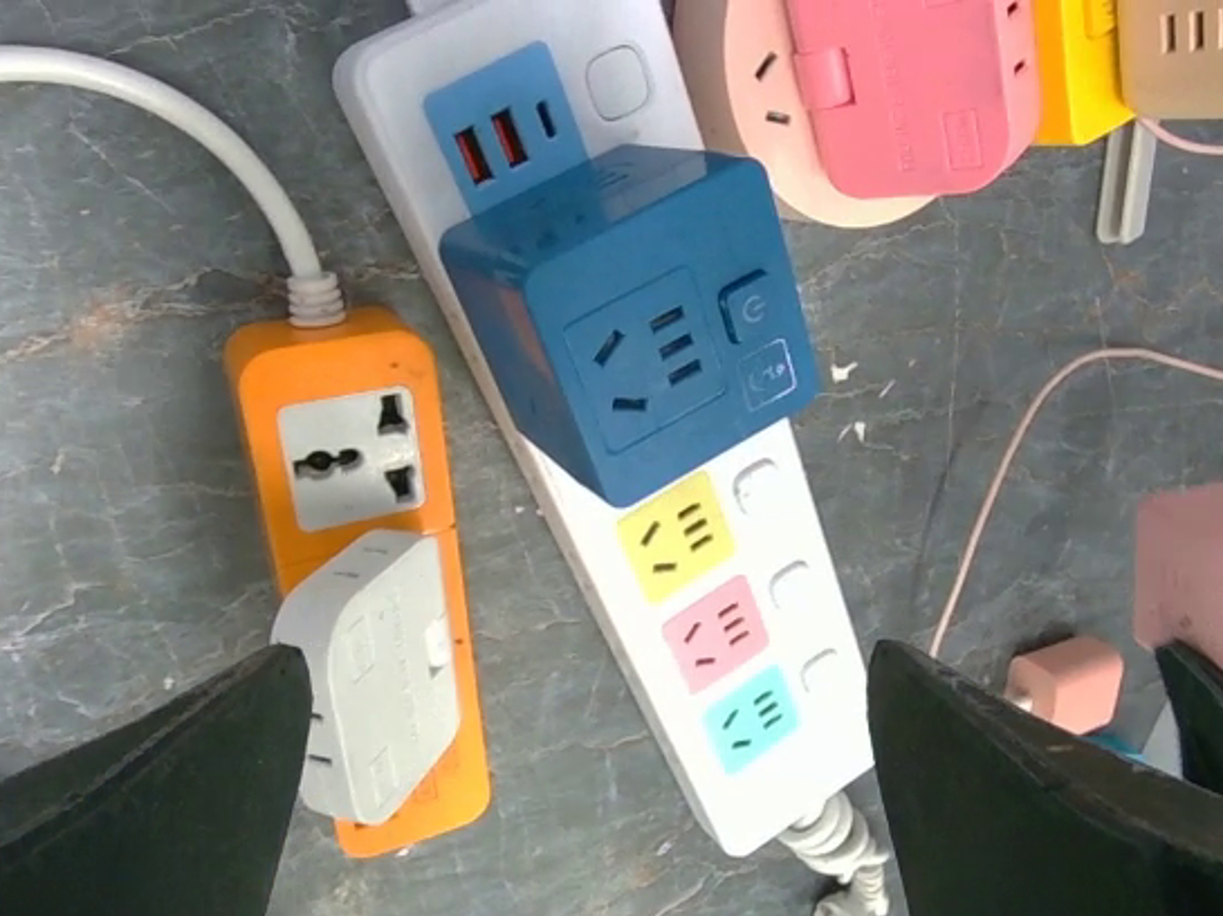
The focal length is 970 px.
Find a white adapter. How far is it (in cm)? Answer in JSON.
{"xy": [366, 616], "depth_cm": 22.4}
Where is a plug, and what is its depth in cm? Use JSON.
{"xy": [649, 371], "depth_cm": 20.7}
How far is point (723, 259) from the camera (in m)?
0.203
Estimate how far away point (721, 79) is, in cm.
25.4
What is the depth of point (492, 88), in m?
0.227
